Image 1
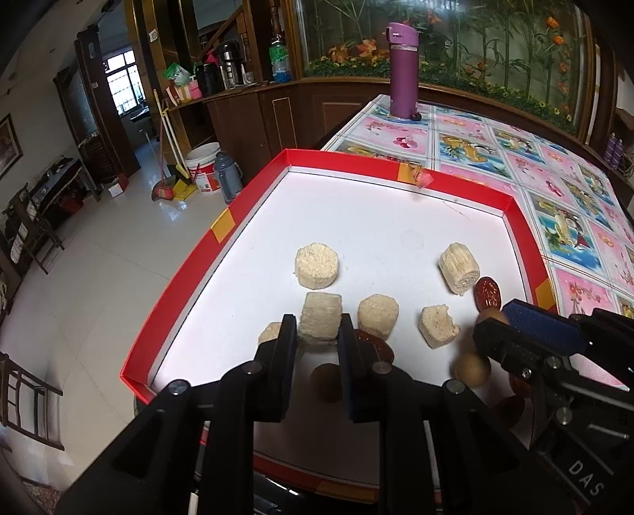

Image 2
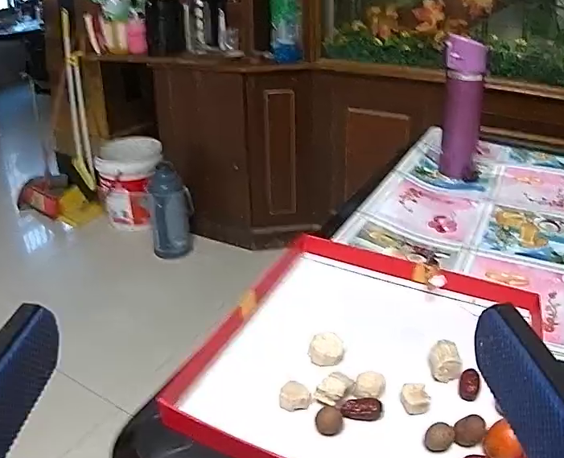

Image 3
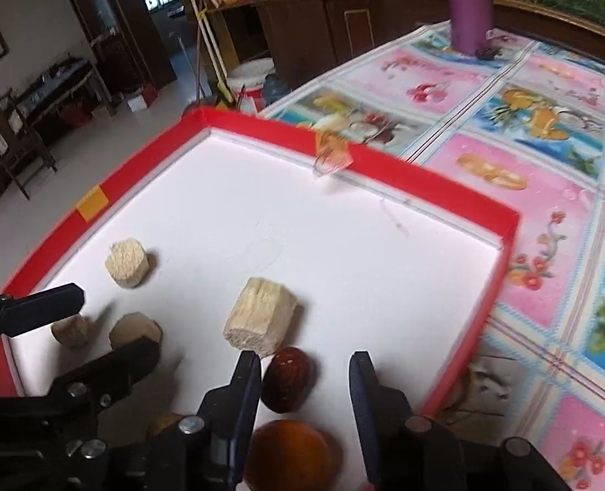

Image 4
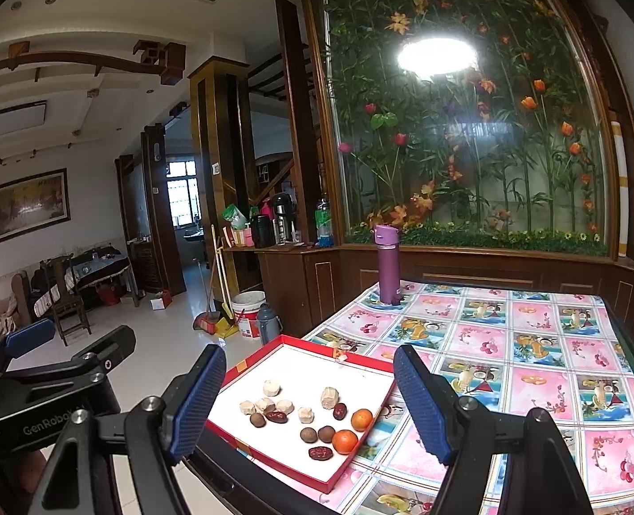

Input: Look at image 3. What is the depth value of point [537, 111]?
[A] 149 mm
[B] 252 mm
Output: [B]
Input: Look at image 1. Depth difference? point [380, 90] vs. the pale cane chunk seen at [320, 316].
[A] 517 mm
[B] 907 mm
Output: [B]
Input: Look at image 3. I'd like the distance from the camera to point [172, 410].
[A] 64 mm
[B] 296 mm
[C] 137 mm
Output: [C]
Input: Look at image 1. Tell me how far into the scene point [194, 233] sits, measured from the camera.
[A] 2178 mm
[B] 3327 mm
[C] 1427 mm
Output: [C]
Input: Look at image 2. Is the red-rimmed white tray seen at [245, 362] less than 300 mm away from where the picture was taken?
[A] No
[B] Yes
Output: [A]
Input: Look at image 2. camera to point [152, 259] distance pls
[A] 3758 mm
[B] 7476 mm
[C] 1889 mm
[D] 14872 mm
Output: [C]
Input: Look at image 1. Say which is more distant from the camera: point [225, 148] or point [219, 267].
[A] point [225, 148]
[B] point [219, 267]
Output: [A]
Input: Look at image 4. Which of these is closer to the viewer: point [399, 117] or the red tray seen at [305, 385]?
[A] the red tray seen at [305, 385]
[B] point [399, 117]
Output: [A]
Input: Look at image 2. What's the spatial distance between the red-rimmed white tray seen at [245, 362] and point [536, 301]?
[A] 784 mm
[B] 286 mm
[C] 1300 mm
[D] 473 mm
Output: [B]
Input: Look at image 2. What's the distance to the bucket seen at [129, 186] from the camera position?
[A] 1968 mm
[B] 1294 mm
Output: [A]
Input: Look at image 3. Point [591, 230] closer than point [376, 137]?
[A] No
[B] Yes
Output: [B]
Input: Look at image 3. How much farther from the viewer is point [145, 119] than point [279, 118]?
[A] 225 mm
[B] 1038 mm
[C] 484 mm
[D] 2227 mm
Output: [D]
